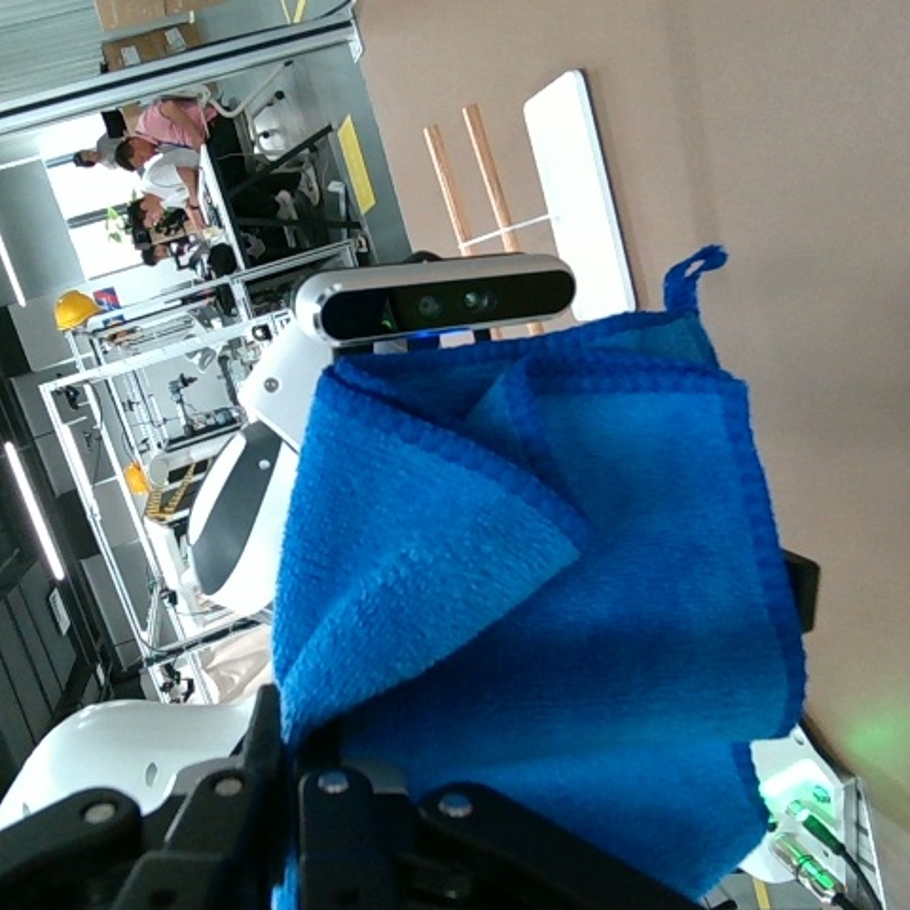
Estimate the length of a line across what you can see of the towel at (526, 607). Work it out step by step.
Actual span ≈ 11.3 cm
Opposite edges: (274, 658), (781, 556)
Span in the image = √((781 - 274)² + (658 - 556)²) = 517 px
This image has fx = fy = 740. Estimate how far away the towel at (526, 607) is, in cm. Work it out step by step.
Distance from the camera = focal length × actual span / span in the image = 740 × 11.3 / 517 = 16.2 cm
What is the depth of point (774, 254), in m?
0.557
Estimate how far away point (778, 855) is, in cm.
70.3
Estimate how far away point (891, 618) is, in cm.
56.4
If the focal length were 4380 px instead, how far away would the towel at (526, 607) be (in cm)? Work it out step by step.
Distance from the camera = focal length × actual span / span in the image = 4380 × 11.3 / 517 = 95.7 cm
